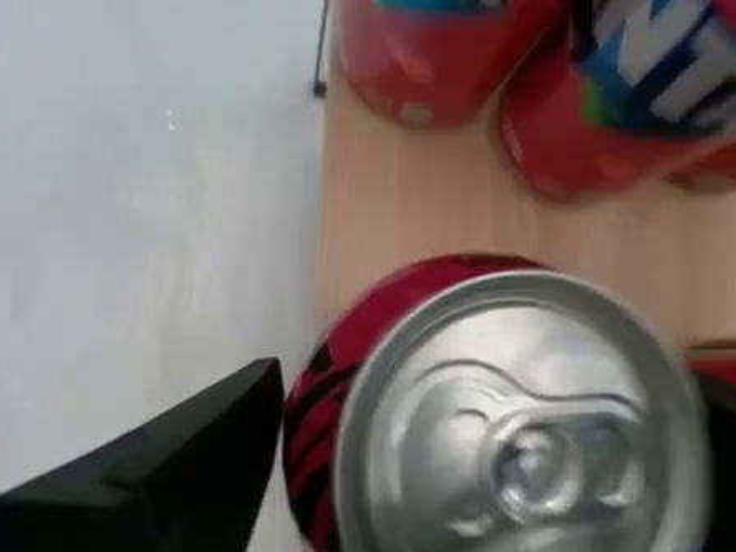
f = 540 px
lateral move to align with the can lid at (516, 440) = right by 0.4 centimetres
distance camera to the can lid at (516, 440) = 7.3 centimetres
